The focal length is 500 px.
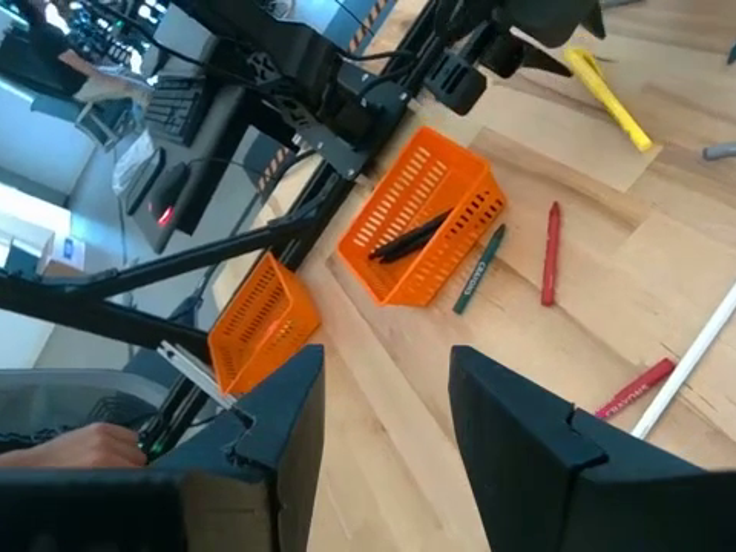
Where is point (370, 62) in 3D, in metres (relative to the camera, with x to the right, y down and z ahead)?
(0.002, -0.309, 0.718)

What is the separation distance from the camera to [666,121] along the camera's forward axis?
1.222 feet

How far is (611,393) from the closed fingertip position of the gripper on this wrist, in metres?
0.278

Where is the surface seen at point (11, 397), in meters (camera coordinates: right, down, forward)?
(-0.869, 0.297, 1.156)

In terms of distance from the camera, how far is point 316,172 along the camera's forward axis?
67.0 cm

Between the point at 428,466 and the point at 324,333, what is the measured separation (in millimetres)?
211

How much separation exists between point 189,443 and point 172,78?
1.222m

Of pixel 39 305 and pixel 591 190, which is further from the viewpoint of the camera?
pixel 39 305

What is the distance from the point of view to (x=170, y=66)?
1.062 m

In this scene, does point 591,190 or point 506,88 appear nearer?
point 591,190

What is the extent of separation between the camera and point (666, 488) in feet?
0.153

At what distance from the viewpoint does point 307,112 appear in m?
0.556

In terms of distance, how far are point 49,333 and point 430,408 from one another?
5765mm

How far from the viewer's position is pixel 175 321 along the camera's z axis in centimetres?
65.0

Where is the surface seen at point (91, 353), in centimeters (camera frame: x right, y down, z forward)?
(-219.4, 61.4, 380.7)

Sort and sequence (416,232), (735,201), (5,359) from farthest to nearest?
1. (5,359)
2. (416,232)
3. (735,201)

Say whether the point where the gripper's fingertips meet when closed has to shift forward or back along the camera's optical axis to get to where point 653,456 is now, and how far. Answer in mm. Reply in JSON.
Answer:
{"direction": "back", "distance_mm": 47}

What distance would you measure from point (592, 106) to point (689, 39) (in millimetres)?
76

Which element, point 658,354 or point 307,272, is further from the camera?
point 307,272

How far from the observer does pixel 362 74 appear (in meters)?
0.636

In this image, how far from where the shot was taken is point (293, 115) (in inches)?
22.44

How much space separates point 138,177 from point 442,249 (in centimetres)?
95.2

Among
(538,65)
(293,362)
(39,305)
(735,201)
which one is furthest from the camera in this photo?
(39,305)

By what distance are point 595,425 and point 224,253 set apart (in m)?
0.576

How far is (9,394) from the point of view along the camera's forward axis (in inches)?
45.37

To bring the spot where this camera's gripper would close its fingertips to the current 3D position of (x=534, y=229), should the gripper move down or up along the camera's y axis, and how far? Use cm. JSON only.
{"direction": "up", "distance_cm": 5.8}

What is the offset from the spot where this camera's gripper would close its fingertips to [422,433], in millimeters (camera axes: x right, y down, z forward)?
(41, 116, 320)
